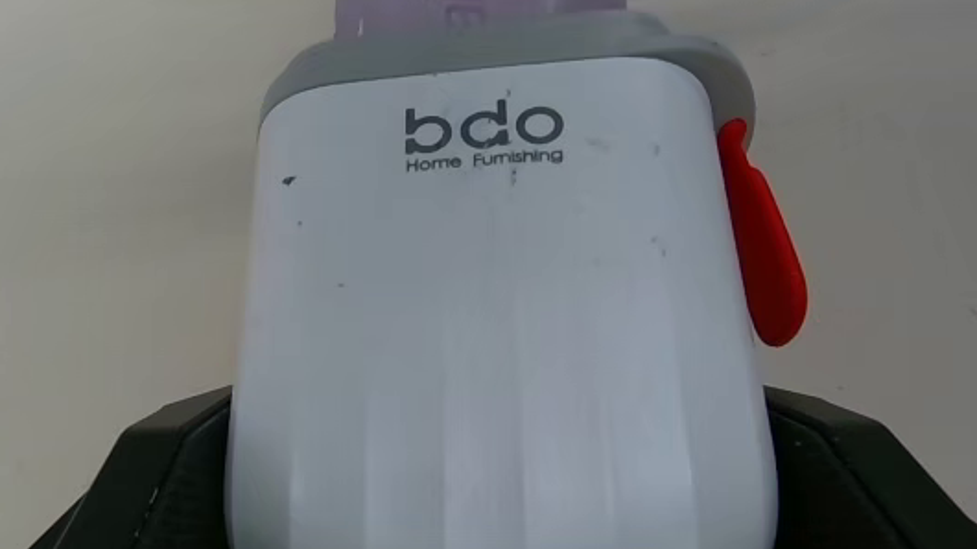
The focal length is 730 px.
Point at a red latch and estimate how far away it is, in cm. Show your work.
Position in the image: (753, 234)
Opposite edges: (742, 119), (786, 343)
Apparent size = √((786 − 742)² + (343 − 119)²) = 228 px
True size ≈ 3.3 cm
Distance from the camera = focal length × true size / apparent size = 730 × 3.3 / 228 = 10.6 cm
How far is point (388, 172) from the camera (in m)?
0.089
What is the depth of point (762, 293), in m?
0.100
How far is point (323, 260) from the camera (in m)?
0.085
